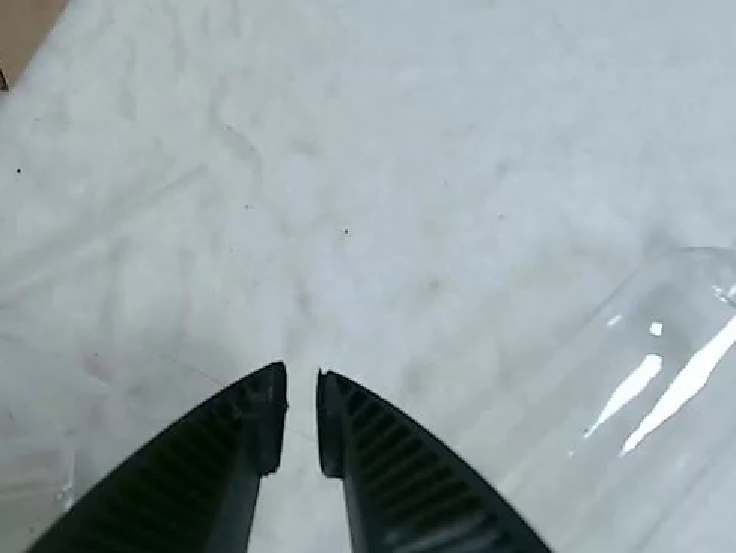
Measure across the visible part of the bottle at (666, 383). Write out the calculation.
Actual span ≈ 4.6 cm
Edges: (594, 311), (729, 447)
Span in pixels = √((729 − 594)² + (447 − 311)²) = 192 px
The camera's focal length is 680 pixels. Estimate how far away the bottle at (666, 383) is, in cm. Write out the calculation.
Distance = focal length × actual span ÷ span in pixels = 680 × 4.6 ÷ 192 = 16.3 cm
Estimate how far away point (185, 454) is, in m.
0.11
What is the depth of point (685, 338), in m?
0.18
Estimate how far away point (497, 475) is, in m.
0.16
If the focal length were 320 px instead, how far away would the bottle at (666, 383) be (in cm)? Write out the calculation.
Distance = focal length × actual span ÷ span in pixels = 320 × 4.6 ÷ 192 = 7.7 cm
